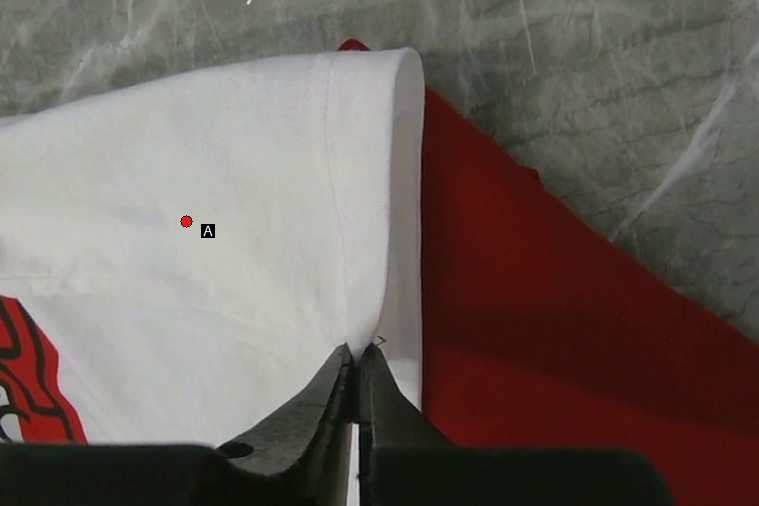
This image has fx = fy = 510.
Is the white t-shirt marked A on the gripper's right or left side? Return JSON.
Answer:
{"answer": "left"}
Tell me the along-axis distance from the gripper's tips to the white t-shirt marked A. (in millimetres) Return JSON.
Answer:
{"answer_mm": 46}
